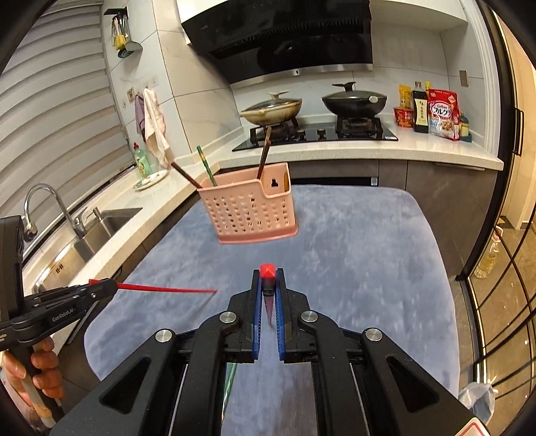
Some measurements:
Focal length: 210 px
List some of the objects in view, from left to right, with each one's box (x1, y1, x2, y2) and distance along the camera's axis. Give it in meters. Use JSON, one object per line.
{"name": "green soap bottle", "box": [133, 143, 153, 178], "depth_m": 0.998}
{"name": "pink plastic basket", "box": [198, 163, 297, 243], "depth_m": 0.420}
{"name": "black gas stove", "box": [232, 117, 398, 152], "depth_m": 1.000}
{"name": "black wok", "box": [322, 82, 387, 118], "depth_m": 0.727}
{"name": "dark sauce bottle", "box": [412, 82, 429, 133], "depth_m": 0.659}

